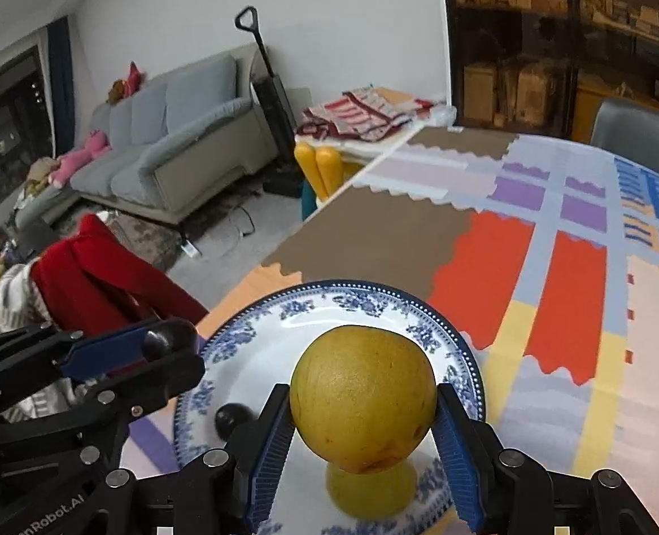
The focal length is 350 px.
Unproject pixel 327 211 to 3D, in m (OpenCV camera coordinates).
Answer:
(-0.003, -0.066, 0.411)

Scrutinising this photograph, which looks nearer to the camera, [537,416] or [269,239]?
[537,416]

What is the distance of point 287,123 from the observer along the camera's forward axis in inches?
70.70

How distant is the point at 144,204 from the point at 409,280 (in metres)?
1.845

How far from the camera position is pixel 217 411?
231 mm

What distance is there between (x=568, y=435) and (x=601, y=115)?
0.556 meters

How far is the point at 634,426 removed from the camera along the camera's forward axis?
0.152m

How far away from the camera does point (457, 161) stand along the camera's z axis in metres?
0.460

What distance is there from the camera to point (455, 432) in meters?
0.082

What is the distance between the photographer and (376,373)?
3.80 inches

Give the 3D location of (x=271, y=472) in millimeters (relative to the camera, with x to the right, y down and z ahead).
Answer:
(-17, 55, 82)

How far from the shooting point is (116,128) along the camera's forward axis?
272.0cm

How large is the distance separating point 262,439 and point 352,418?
26 millimetres

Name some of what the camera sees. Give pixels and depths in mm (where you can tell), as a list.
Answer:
- small plum (232, 417)
- big pear (363, 398): 94 mm
- resting pear (369, 494): 142 mm
- plate (448, 338): 232 mm

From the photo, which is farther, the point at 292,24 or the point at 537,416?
the point at 292,24

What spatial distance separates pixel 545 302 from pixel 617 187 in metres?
0.292

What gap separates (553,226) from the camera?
32.1cm

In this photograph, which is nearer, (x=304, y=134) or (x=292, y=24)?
(x=304, y=134)
